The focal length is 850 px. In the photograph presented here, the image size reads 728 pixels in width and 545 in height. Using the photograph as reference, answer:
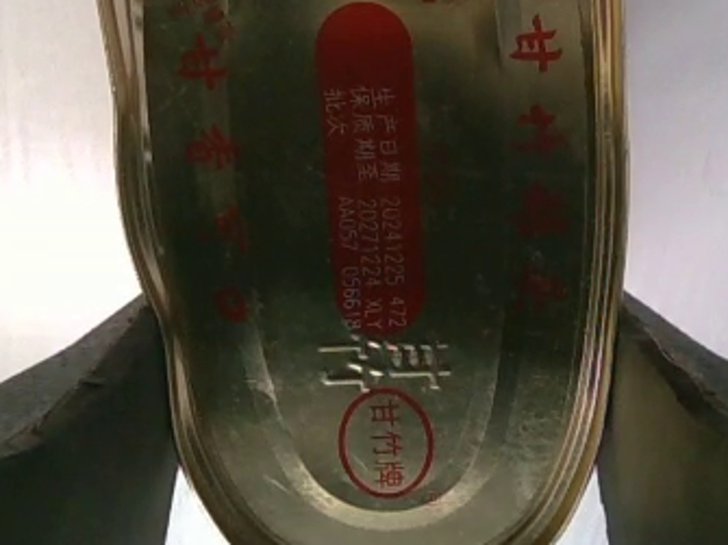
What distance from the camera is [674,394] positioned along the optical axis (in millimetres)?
98

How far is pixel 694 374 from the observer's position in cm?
10.0

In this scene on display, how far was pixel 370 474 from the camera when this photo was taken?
125 mm

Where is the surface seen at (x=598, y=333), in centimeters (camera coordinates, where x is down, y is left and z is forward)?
(0.8, -3.3, 11.7)

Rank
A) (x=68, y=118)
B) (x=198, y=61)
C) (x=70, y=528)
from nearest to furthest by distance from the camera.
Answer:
(x=70, y=528) → (x=198, y=61) → (x=68, y=118)

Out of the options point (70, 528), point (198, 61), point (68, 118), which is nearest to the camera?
point (70, 528)

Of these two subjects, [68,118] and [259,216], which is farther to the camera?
[68,118]

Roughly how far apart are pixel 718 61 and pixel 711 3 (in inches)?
0.49

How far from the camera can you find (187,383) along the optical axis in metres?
0.125

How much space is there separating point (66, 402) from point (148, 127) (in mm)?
40

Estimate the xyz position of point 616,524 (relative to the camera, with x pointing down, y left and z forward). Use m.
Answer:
(0.037, -0.037, 0.126)

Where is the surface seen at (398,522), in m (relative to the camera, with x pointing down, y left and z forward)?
(0.036, -0.005, 0.126)

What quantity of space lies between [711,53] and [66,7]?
13.4cm

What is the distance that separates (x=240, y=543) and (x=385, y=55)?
0.242 feet

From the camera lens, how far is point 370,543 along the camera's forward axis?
0.127m

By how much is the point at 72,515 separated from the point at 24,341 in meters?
0.146

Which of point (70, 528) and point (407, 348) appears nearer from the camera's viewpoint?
point (70, 528)

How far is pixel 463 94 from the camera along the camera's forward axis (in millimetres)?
107

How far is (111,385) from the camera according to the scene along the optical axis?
101mm

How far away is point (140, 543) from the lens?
0.367ft

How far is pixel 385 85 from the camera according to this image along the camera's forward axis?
108 millimetres

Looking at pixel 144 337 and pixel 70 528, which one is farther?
pixel 144 337

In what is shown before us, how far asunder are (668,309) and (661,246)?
1.7 centimetres
